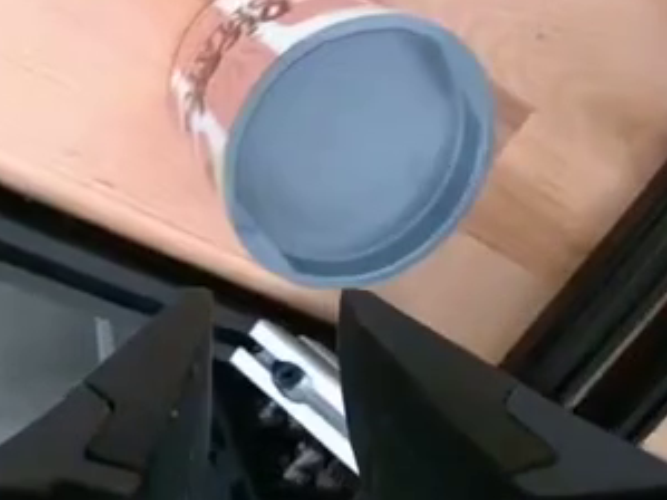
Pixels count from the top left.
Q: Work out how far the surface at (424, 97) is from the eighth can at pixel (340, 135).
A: 2.0 centimetres
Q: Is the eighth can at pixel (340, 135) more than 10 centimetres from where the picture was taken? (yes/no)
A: yes
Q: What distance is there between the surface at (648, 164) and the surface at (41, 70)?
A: 20.8 centimetres
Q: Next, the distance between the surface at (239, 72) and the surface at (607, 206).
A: 17.2 centimetres
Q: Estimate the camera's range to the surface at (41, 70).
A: 17.4 centimetres
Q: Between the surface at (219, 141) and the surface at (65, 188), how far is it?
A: 7.1 centimetres
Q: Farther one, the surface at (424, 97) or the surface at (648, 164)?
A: the surface at (648, 164)
